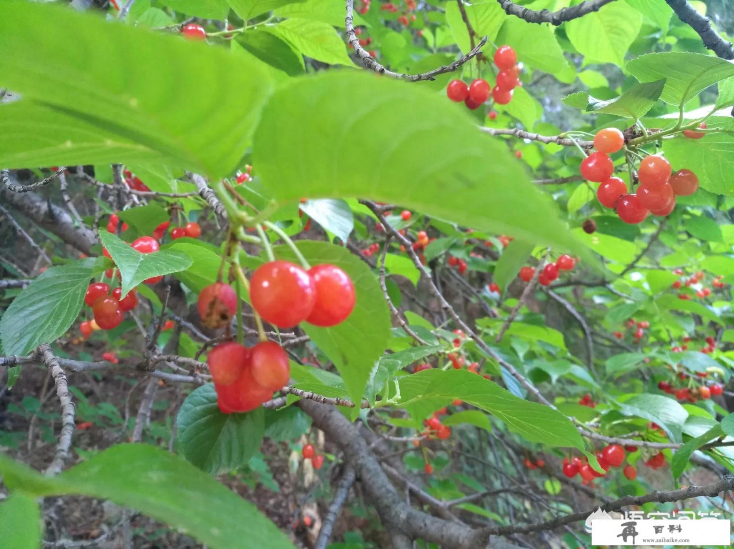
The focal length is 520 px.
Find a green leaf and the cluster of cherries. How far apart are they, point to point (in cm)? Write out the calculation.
Green leaf: at (400, 157), depth: about 9.9 cm
Cluster of cherries: at (647, 174), depth: about 26.6 cm
Difference in the image plane: about 13.9 cm
Depth difference = 26.6 - 9.9 = 16.7 cm
Total distance = sqrt(difference in the image plane^2 + depth difference^2) = sqrt(13.9^2 + 16.7^2) = 21.7 cm
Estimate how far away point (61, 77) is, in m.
0.093
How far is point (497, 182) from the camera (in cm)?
9.4
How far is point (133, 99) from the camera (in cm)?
9.4
